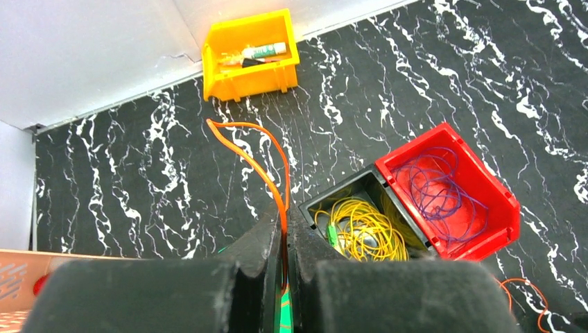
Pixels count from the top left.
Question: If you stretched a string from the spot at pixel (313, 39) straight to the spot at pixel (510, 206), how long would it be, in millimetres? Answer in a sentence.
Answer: Going straight from the spot at pixel (313, 39) to the spot at pixel (510, 206) covers 439 mm.

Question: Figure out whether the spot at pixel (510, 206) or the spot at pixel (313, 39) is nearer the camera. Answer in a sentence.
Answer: For the spot at pixel (313, 39) versus the spot at pixel (510, 206), closer to the camera is the spot at pixel (510, 206).

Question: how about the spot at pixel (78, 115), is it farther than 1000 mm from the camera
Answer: no

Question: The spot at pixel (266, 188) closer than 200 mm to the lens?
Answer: no

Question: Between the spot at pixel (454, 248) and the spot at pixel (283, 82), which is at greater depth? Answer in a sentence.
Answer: Of the spot at pixel (454, 248) and the spot at pixel (283, 82), the one with the larger depth is the spot at pixel (283, 82).

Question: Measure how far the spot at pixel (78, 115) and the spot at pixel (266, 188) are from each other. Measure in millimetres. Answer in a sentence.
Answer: A straight line from the spot at pixel (78, 115) to the spot at pixel (266, 188) would be 423 mm long.

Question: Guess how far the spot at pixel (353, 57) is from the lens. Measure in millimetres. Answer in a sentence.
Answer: The spot at pixel (353, 57) lies at roughly 566 mm from the camera.

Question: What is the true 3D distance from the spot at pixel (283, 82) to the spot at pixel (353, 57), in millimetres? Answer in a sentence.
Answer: The Euclidean distance from the spot at pixel (283, 82) to the spot at pixel (353, 57) measures 147 mm.

